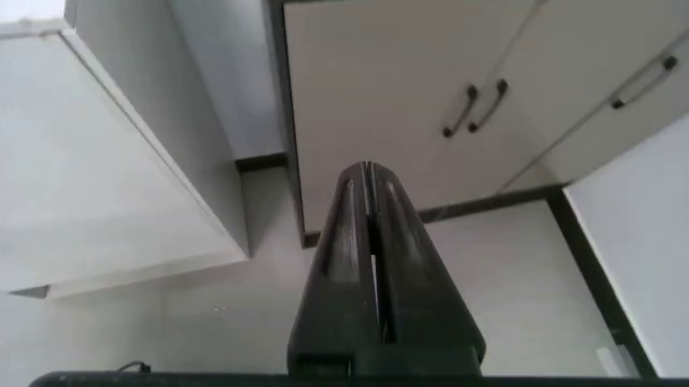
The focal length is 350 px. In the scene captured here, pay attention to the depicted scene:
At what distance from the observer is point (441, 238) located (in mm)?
1262

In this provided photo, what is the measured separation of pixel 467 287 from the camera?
121.4 cm

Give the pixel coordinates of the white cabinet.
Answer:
[97, 184]
